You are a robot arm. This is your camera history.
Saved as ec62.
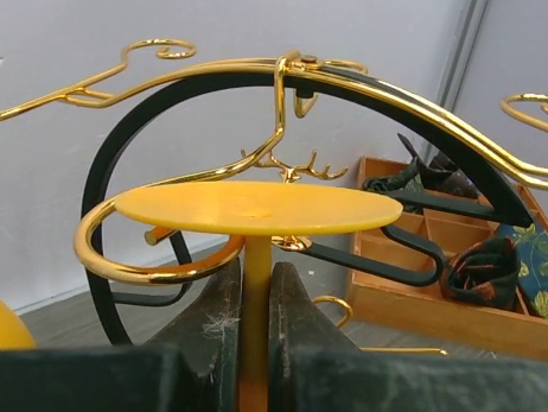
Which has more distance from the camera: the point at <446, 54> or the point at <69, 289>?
point at <446, 54>

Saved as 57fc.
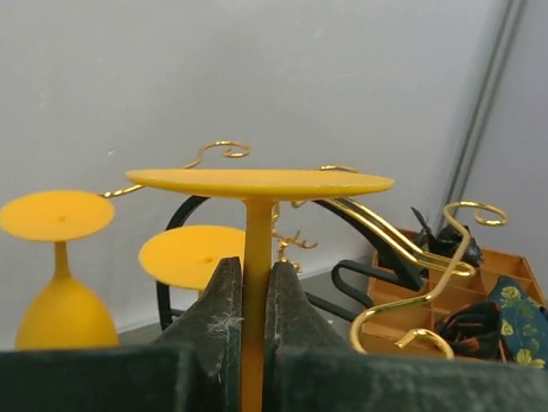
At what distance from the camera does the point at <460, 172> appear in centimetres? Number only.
95.1

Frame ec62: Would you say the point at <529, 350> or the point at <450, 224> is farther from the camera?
point at <450, 224>

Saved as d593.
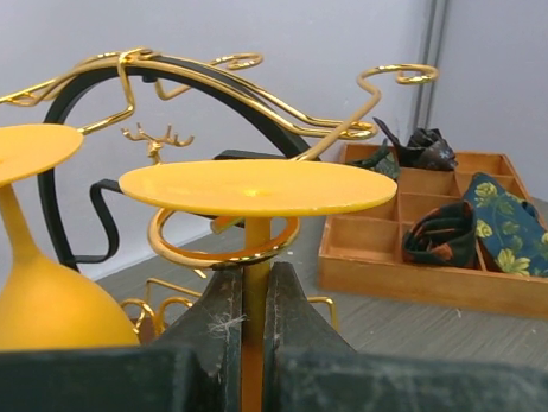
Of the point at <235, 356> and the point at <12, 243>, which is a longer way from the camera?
point at <12, 243>

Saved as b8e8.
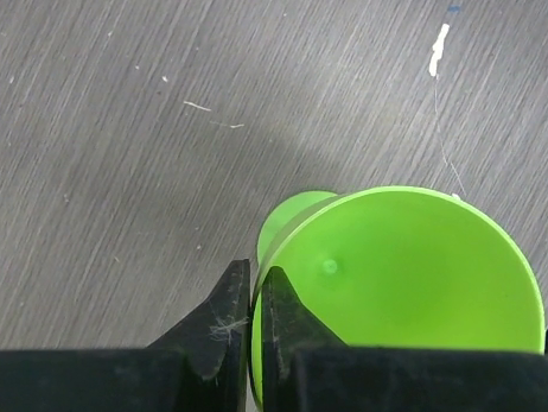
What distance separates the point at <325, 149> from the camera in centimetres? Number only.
28.8

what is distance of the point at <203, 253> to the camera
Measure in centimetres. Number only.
28.8

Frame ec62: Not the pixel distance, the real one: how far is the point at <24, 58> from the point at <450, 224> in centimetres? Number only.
51.2

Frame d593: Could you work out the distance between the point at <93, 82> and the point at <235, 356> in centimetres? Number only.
24.9

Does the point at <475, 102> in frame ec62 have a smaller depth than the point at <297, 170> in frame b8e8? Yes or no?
No

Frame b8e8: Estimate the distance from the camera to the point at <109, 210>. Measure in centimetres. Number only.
28.2

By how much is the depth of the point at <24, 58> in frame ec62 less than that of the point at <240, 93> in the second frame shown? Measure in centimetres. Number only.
21.6

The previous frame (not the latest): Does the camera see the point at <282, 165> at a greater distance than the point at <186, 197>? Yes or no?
Yes

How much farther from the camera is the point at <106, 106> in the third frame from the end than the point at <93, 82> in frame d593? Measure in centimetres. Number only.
21.7

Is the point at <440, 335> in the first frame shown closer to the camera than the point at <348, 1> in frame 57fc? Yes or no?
Yes

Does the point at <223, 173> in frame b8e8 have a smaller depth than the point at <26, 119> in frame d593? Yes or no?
Yes

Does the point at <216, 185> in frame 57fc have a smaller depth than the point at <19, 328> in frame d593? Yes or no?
Yes

